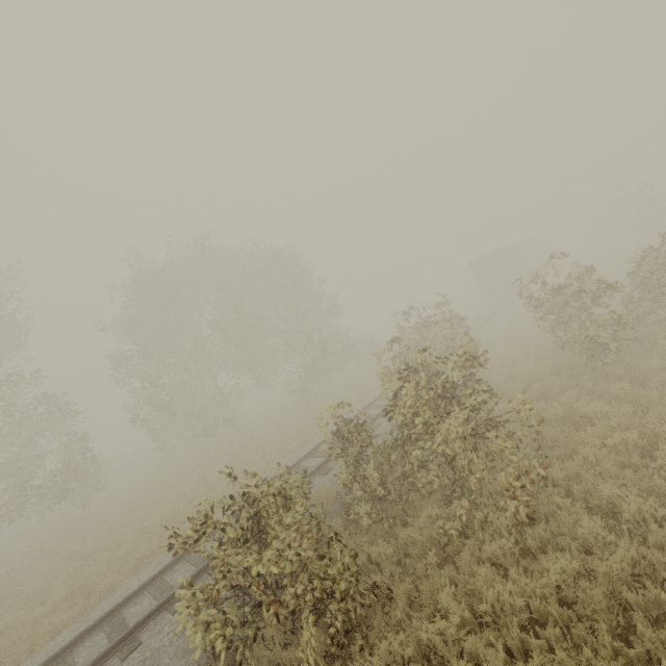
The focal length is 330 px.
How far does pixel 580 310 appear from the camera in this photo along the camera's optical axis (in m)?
11.2

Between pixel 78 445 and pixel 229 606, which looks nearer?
pixel 229 606

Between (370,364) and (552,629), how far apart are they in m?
25.1

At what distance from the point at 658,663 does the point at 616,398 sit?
7.37m

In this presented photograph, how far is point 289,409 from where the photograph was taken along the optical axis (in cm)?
2352

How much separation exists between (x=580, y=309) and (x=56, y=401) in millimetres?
25794

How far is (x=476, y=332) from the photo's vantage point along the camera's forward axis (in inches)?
920

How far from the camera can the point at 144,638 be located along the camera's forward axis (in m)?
7.02

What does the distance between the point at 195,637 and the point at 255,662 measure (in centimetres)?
113

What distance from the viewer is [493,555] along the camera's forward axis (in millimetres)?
6164

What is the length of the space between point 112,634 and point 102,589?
13.0 ft

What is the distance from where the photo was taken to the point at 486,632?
15.8ft

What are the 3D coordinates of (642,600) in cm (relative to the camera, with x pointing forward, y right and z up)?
(453, 421, -365)

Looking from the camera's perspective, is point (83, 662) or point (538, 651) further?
point (83, 662)

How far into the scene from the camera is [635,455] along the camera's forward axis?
698 centimetres

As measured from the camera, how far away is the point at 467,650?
482 cm

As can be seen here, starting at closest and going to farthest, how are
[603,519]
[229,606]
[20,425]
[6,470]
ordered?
[229,606] < [603,519] < [20,425] < [6,470]

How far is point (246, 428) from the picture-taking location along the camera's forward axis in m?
24.8

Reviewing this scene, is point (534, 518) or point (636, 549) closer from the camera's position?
point (636, 549)

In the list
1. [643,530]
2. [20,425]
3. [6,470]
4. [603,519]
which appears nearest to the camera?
[643,530]

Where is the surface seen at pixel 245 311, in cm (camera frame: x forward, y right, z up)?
(2167, -572, 139)
